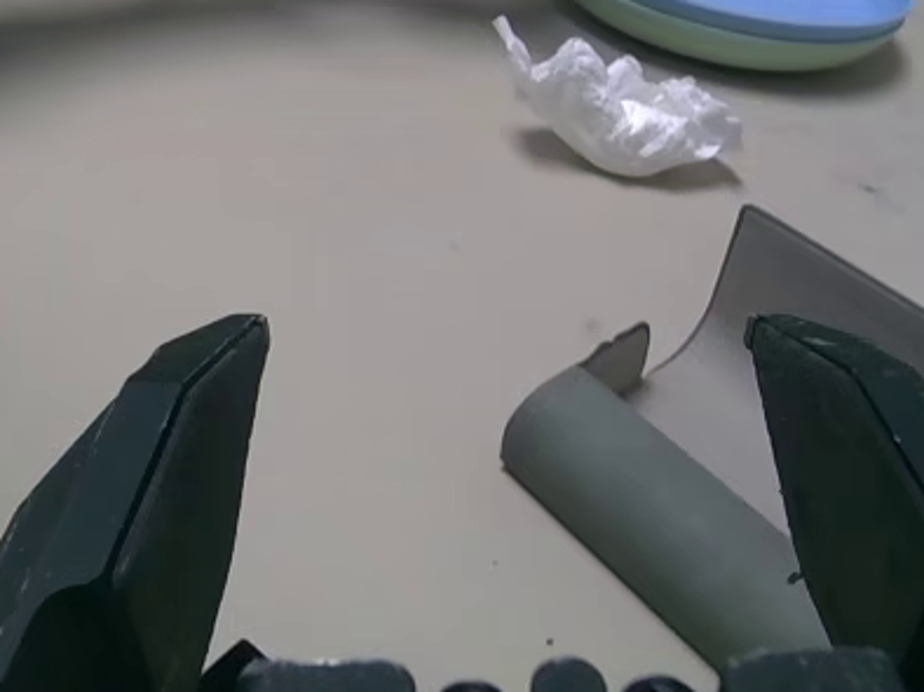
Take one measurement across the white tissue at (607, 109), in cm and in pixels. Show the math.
Real span ≈ 8.4 cm
Opposite edges: (514, 76), (724, 152)
Span in pixels = sqrt((724 - 514)^2 + (152 - 76)^2) = 223 px
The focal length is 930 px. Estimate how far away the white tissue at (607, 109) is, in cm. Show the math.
Distance = focal length * real span / span in pixels = 930 * 8.4 / 223 = 35.0 cm
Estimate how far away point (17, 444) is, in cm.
21.5
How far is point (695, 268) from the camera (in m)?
0.31
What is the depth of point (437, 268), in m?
0.29
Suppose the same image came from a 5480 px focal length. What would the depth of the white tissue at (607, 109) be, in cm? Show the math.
Distance = focal length * real span / span in pixels = 5480 * 8.4 / 223 = 206.4 cm
